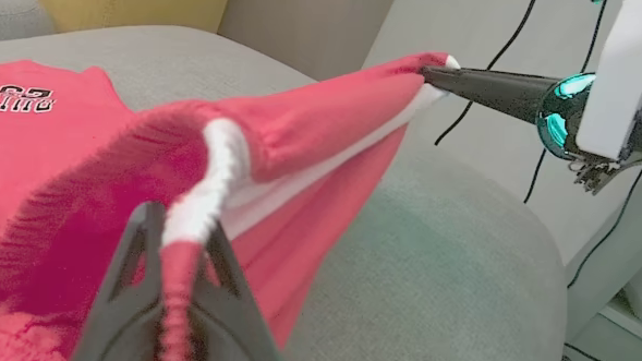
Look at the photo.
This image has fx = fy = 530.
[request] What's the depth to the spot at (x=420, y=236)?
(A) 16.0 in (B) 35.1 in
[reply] A
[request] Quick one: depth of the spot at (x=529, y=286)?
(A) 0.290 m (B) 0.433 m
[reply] B
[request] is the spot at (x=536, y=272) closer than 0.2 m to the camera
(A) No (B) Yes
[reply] A
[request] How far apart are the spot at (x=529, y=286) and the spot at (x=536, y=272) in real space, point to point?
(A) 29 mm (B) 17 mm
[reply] A
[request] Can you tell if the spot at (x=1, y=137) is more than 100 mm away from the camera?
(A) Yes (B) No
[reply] A
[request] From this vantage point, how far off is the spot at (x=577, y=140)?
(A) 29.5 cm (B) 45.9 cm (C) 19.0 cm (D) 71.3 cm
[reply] A
